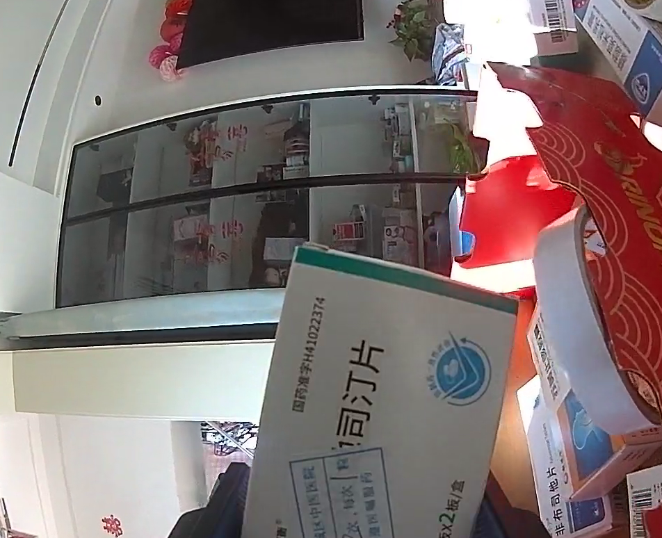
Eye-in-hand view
[INFO] the surface at 493,21 camera distance (m): 0.43
[INFO] the surface at 125,265 camera distance (m): 1.92
[INFO] the surface at 115,411 camera distance (m): 1.39
[INFO] the pasted pharmacy slip @ 373,454 camera distance (m): 0.09
[INFO] the surface at 391,229 camera distance (m): 1.82
[INFO] the surface at 37,193 camera distance (m): 1.78
[INFO] the surface at 318,292 depth estimate (m): 0.10
[INFO] range the surface at 37,193 to the pasted pharmacy slip @ 373,454 (m): 2.31
